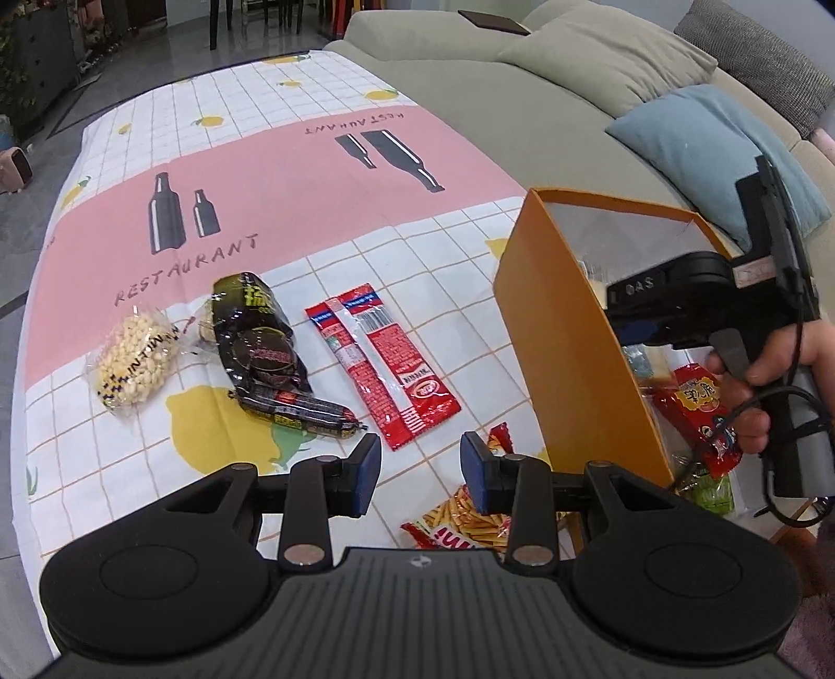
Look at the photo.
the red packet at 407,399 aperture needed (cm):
5
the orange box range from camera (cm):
22
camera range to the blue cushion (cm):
47
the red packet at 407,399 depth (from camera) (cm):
28
